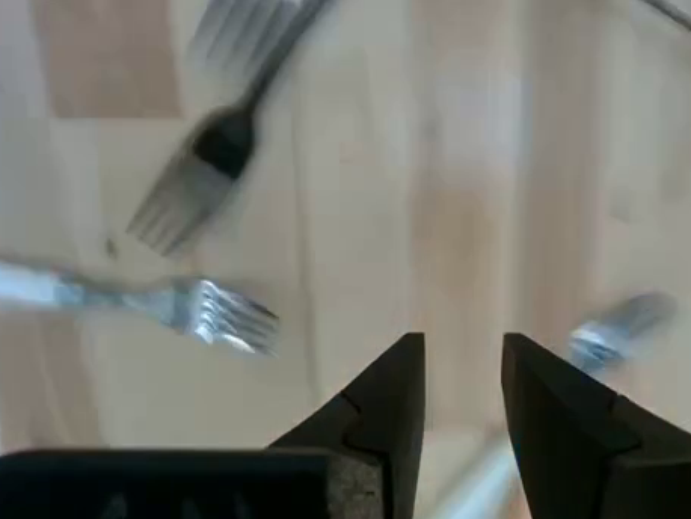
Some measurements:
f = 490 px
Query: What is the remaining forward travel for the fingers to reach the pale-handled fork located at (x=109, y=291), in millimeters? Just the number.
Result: 86
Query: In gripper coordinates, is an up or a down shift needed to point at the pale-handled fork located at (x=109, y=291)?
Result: down
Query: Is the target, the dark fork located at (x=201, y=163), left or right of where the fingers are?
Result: left
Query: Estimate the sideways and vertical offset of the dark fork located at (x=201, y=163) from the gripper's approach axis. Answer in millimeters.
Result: left 95, then up 27
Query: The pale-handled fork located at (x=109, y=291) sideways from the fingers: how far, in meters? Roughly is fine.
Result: left 0.14
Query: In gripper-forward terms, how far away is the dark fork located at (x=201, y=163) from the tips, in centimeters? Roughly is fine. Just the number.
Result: 10
